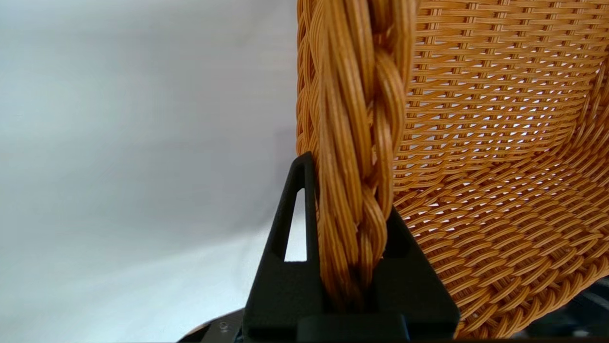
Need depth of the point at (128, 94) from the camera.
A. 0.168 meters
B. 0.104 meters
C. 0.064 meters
A
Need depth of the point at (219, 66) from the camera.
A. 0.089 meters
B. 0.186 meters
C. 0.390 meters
B
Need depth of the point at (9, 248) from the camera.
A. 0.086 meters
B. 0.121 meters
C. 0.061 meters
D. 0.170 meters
D
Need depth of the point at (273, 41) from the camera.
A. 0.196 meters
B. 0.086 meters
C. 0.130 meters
A
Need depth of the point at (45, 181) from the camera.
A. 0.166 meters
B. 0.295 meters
A
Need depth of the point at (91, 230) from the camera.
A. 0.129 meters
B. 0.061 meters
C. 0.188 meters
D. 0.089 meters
C
